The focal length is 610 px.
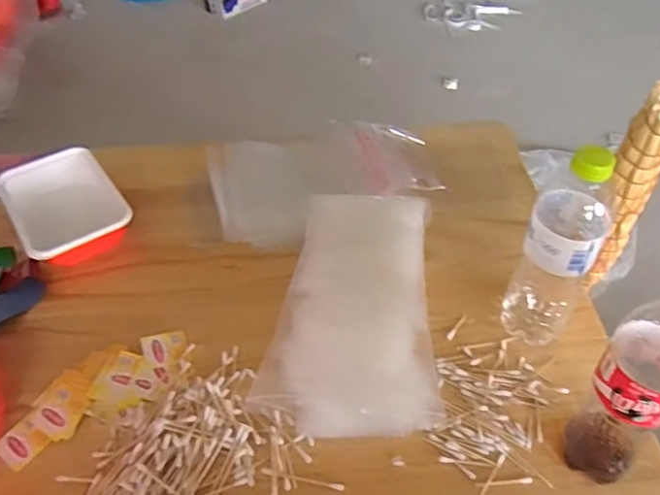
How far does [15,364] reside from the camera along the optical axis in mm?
613

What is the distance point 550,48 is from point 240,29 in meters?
0.993

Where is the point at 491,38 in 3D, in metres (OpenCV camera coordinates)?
(0.518, -0.670, 1.923)

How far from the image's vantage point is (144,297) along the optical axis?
0.665m

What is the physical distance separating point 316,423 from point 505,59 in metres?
1.584

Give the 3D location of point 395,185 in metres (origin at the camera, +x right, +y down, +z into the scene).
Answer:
(0.081, -0.076, 0.747)

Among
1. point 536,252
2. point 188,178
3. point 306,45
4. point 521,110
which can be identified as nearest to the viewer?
point 536,252

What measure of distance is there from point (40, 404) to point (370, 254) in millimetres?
344

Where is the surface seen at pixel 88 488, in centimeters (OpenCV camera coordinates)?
(-20.3, 20.3, 52.0)

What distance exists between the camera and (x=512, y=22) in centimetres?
197.4

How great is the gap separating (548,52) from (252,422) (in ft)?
5.505

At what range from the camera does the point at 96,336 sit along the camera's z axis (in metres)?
0.626

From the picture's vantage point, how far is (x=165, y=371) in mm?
599

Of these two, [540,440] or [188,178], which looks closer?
[540,440]

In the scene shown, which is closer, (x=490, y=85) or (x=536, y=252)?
(x=536, y=252)

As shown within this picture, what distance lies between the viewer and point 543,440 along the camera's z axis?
1.774ft

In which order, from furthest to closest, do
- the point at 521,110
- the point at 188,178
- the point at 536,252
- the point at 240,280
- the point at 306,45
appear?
the point at 306,45 → the point at 521,110 → the point at 188,178 → the point at 240,280 → the point at 536,252

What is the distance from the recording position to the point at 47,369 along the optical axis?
0.610 metres

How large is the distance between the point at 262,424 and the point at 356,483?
10.0 cm

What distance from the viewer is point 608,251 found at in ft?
2.083

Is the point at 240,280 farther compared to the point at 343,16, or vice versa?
the point at 343,16

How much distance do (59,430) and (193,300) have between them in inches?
6.95

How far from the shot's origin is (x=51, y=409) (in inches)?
22.56
